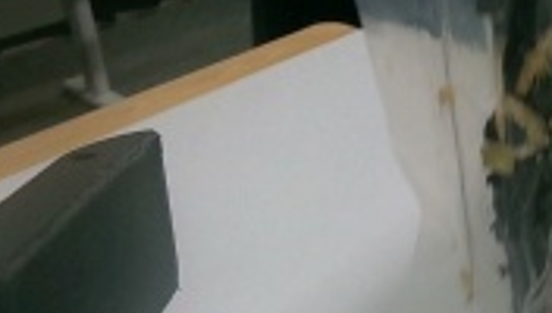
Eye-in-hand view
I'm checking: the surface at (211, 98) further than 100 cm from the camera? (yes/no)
no

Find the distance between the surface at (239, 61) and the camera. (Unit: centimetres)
65.0

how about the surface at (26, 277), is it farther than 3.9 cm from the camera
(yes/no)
yes

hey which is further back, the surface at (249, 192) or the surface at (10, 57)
surface at (10, 57)

